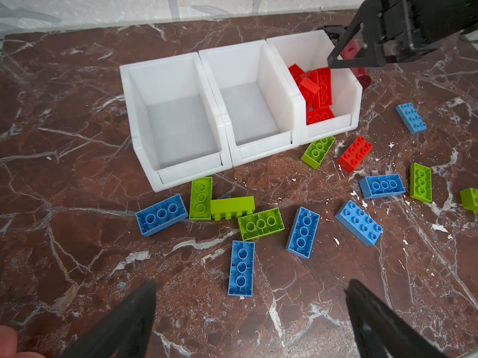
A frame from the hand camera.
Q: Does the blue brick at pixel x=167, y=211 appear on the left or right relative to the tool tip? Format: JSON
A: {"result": "left"}
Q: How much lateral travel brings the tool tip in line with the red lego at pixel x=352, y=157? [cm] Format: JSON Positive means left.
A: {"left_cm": -18.5}
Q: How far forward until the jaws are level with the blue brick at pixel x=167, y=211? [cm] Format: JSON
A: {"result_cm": 18.4}
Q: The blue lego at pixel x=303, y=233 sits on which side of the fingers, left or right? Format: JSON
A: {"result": "right"}
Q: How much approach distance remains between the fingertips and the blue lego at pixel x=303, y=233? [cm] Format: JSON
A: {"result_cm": 17.5}
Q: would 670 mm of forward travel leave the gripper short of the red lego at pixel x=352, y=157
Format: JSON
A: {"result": false}
